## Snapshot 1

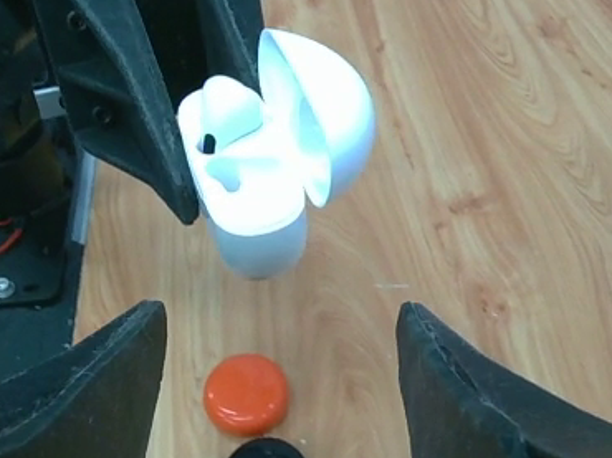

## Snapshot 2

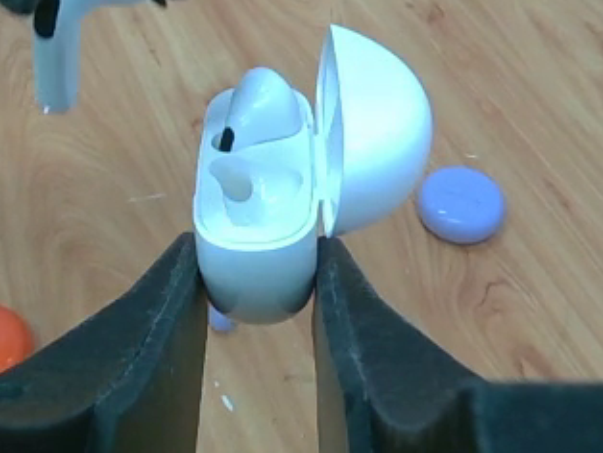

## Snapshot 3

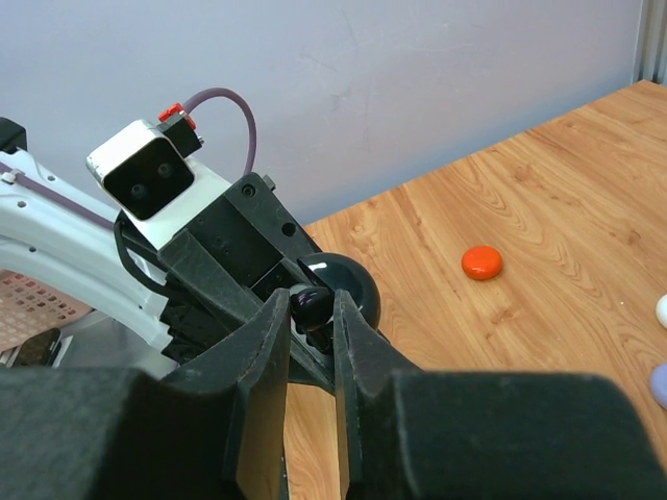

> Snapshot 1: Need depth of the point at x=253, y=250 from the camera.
around 13.4cm
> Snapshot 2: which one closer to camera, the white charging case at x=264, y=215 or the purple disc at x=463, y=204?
the white charging case
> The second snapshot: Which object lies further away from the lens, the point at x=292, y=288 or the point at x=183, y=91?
the point at x=183, y=91
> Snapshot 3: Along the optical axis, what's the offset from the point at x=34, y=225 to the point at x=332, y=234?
around 36.3cm
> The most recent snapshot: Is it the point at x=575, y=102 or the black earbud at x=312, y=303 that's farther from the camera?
the point at x=575, y=102
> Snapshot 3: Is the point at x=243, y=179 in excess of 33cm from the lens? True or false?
false
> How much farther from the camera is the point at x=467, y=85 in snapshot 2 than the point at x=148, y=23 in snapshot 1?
30.2cm
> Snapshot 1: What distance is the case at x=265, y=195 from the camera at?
around 13.3cm
